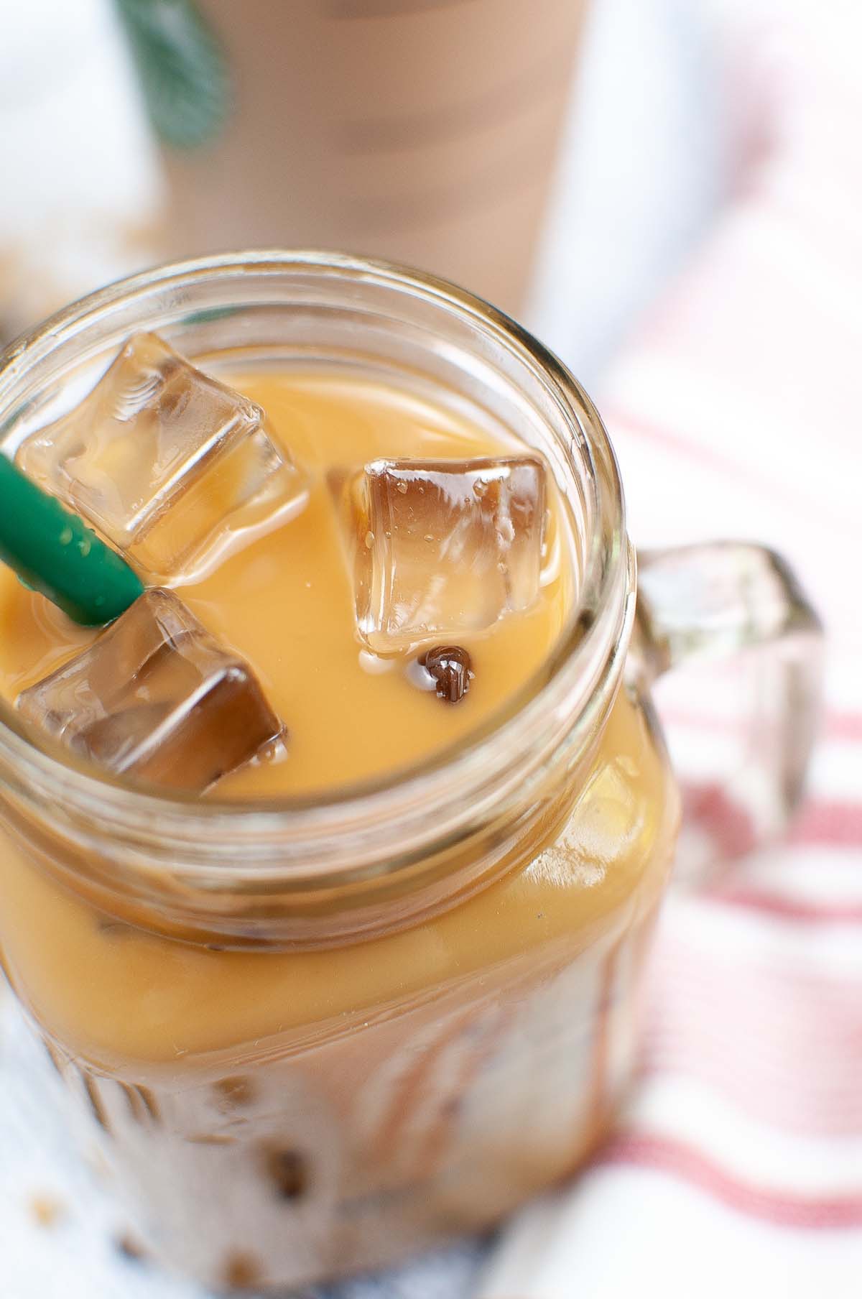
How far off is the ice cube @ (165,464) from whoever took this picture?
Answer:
Estimated at 0.222 m.
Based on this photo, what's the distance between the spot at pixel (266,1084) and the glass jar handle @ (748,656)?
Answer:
0.091 m or so.
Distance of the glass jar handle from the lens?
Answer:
Roughly 0.268 m from the viewpoint.
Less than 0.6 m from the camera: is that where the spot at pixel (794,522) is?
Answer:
Yes.
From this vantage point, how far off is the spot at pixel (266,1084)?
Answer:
0.210 m, roughly.
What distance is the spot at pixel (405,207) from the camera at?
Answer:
0.301 m or so.
